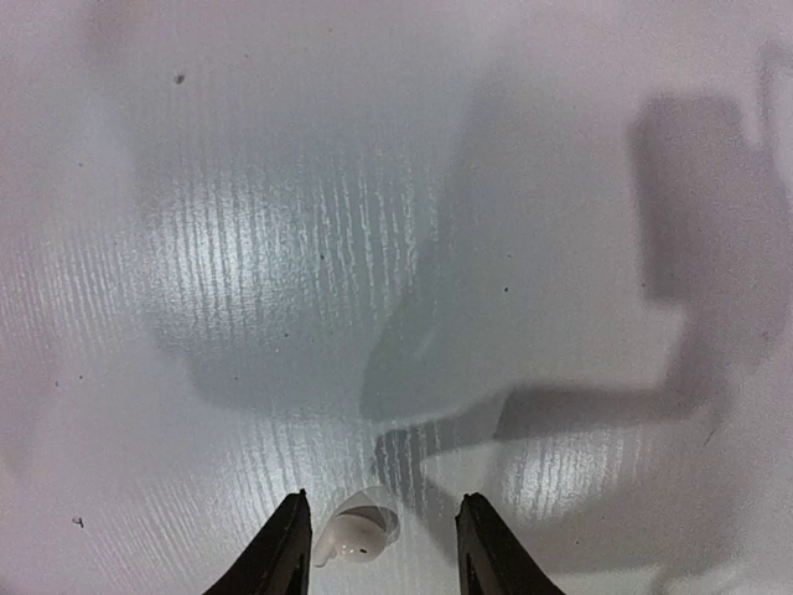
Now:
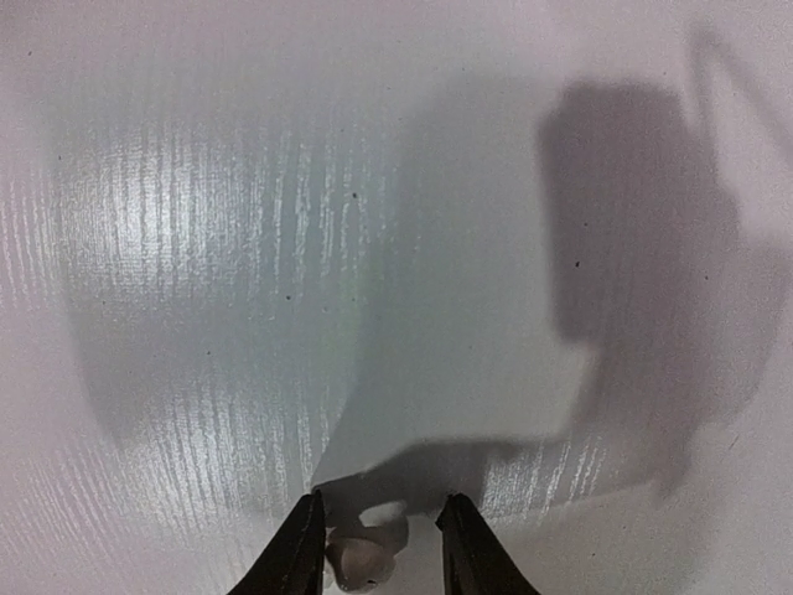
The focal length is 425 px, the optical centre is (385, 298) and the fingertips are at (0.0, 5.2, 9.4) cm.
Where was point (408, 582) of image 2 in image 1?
[407, 557]
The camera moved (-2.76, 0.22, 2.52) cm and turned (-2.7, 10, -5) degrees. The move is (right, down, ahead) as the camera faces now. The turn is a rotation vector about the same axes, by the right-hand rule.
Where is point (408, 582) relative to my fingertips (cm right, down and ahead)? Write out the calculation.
Same point in image 1: (407, 557)
Lens distortion: large, but it mostly cancels out here
With the camera's turn undone = (407, 557) rotated by (2.7, -10, 5) degrees = (311, 531)
Disparity in x = 311 − 408 = -97 px
Pixels from centre = 311 − 385 = -74 px
Depth = (focal length × move right − pixels from centre × move ahead) / disparity = (425 × (-2.76) − (-74) × 2.52) / (-97) = (-1173 − (-186.48)) / (-97) = -986.52 / (-97) = 10.2 cm
Right of the camera ≈ 0.6 cm
Down from the camera ≈ 8.1 cm
From the fingertips = (right, down, depth) − fingertips = (0.6, 8.1, 10.2) − (0.0, 5.2, 9.4) = (0.6, 2.9, 0.8) cm
Would the fingertips close on that exact spot? no
